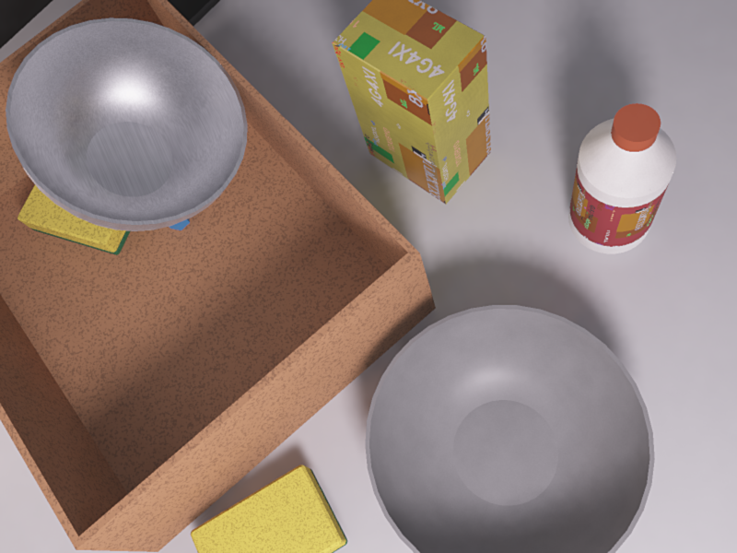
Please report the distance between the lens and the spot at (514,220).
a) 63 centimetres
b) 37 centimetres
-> a)
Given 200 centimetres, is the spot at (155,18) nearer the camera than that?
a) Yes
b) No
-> a)
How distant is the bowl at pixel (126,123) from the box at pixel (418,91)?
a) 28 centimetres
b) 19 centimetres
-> a)
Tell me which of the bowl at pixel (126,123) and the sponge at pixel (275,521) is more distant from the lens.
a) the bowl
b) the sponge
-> a)
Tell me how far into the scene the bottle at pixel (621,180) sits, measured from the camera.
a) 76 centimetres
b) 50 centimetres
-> b)
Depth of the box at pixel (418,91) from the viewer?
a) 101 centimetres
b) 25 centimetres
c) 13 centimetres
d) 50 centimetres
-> d)
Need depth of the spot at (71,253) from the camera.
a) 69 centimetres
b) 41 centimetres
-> a)
